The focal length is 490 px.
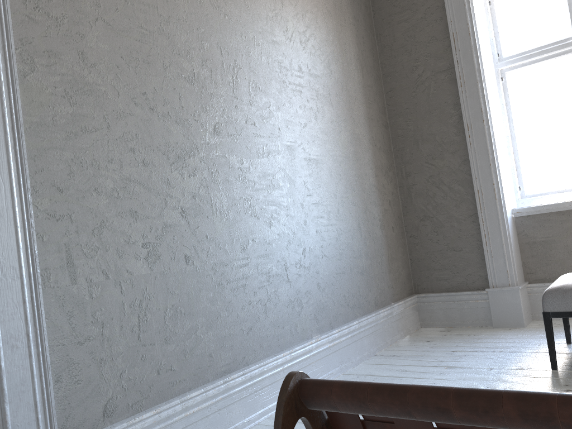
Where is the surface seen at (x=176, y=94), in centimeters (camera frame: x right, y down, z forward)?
(-64, -58, 241)

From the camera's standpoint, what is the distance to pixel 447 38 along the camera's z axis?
4050mm

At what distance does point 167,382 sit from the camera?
2.13 metres

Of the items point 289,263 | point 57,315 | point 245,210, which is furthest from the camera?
point 289,263

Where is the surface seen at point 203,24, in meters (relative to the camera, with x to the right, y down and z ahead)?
(-0.55, -1.01, 2.64)

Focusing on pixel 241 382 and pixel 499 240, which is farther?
pixel 499 240

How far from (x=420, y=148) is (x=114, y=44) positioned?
2.74 m

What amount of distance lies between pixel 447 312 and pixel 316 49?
2.35 m

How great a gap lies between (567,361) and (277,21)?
106 inches

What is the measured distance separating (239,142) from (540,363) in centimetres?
212

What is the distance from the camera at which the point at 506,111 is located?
13.7 ft

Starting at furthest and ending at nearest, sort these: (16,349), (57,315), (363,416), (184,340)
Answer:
(184,340) > (57,315) > (16,349) > (363,416)

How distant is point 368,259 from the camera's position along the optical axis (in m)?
3.74

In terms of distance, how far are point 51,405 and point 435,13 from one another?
12.7ft

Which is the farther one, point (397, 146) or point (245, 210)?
point (397, 146)

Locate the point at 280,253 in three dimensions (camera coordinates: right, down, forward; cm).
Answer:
(-16, 23, 288)

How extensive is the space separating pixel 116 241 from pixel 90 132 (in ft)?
1.49

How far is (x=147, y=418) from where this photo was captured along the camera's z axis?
1988 millimetres

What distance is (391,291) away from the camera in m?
3.96

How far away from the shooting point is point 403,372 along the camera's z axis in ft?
9.97

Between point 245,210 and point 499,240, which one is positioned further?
point 499,240

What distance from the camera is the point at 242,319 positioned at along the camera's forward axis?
2.55 metres

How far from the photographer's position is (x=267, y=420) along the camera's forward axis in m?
2.53
